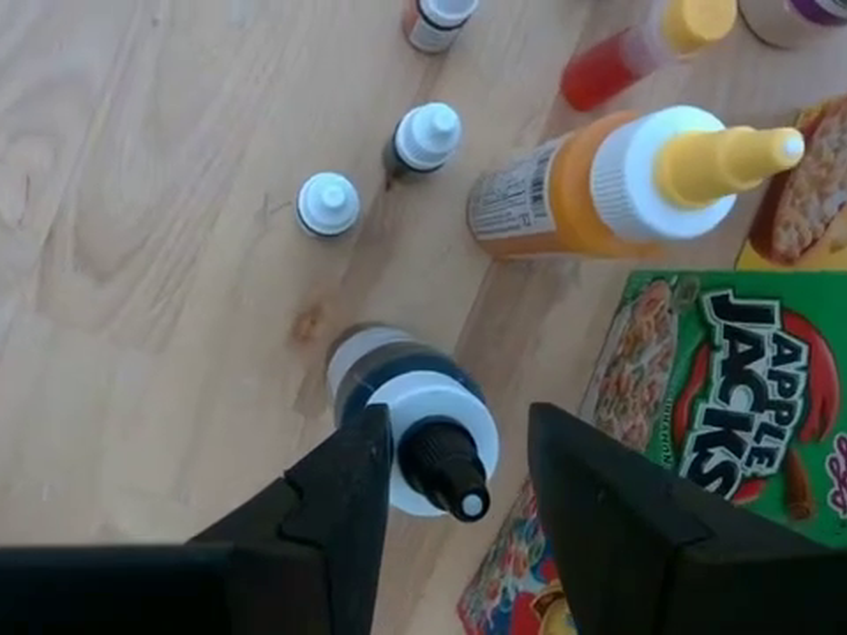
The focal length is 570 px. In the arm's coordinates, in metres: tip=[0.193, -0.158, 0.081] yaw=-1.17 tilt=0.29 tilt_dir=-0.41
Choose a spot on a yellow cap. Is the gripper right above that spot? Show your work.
Yellow cap: pixel (699, 168)
Going straight down, the gripper lands at: (452, 422)
Gap right in the picture ≈ 0.044 m
Gap up in the picture ≈ 0.047 m
Picture right, in the arm's axes = (cos(yaw), sin(yaw)) = (cos(-1.17), sin(-1.17)) = (0.390, -0.921)
Picture up, in the arm's axes = (-sin(yaw), cos(yaw)) = (0.921, 0.390)
Move = gap right × picture right + gap up × picture up = 0.044 × (0.390, -0.921) + 0.047 × (0.921, 0.390) = (0.060, -0.022) m
Goal = tip + move = (0.193, -0.158) + (0.060, -0.022) = (0.253, -0.180) m
Distance to move = √(0.060² + (-0.022)²) = 0.064 m
Lined up (within 0.02 m)? 0.064 ≥ 0.02, so no
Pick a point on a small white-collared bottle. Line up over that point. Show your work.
Small white-collared bottle: pixel (422, 433)
Going straight down, the gripper lands at: (452, 422)
Gap right in the picture ≈ -0.006 m
Gap up in the picture ≈ -0.003 m
Picture right, in the arm's axes = (cos(yaw), sin(yaw)) = (cos(-1.17), sin(-1.17)) = (0.390, -0.921)
Picture up, in the arm's axes = (-sin(yaw), cos(yaw)) = (0.921, 0.390)
Move = gap right × picture right + gap up × picture up = -0.006 × (0.390, -0.921) + (-0.003) × (0.921, 0.390) = (-0.005, 0.004) m
Goal = tip + move = (0.193, -0.158) + (-0.005, 0.004) = (0.188, -0.154) m
Distance to move = √((-0.005)² + 0.004²) = 0.006 m
Already lined up (within 0.02 m)? 0.006 < 0.02, so yes
